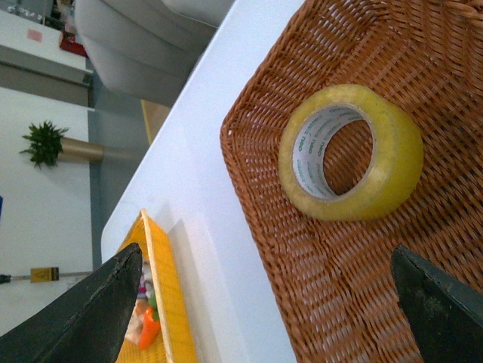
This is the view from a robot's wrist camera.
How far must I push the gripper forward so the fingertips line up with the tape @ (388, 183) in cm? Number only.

10.7

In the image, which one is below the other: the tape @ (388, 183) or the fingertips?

The fingertips

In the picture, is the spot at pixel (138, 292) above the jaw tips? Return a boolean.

False

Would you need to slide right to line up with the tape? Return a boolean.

True

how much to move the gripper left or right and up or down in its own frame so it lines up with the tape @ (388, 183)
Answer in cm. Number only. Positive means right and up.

9.5, -3.5

